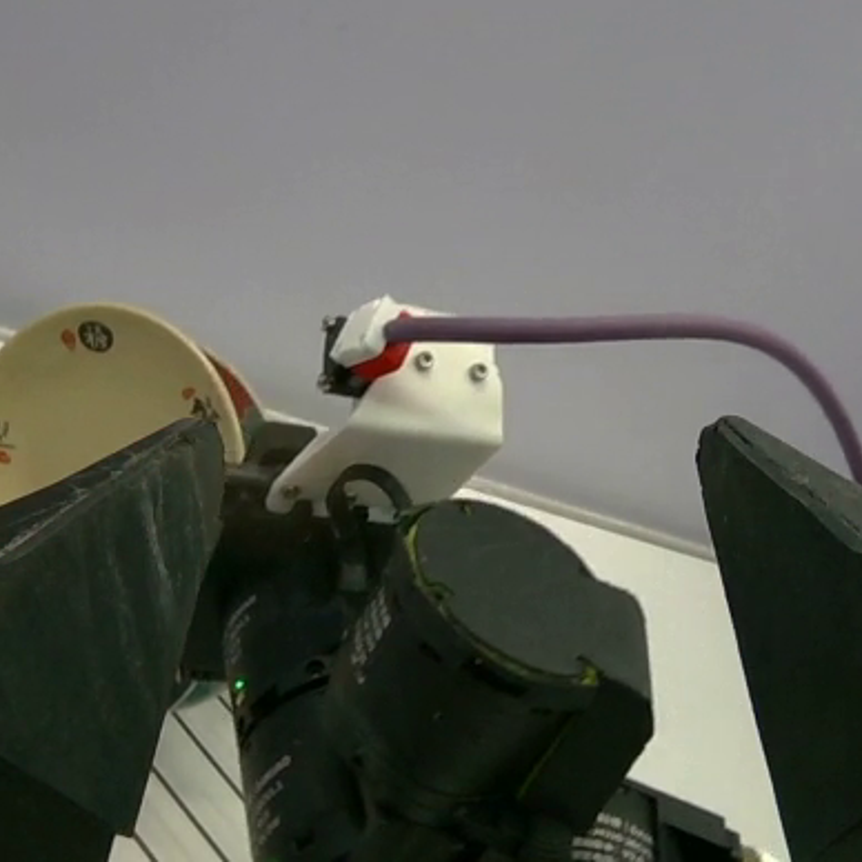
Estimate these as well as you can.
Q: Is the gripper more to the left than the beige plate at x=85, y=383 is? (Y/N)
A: N
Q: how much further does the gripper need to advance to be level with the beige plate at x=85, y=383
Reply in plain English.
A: Depth-wise, along the approach, the beige plate at x=85, y=383 lies in front of the fingers by 15.4 centimeters.
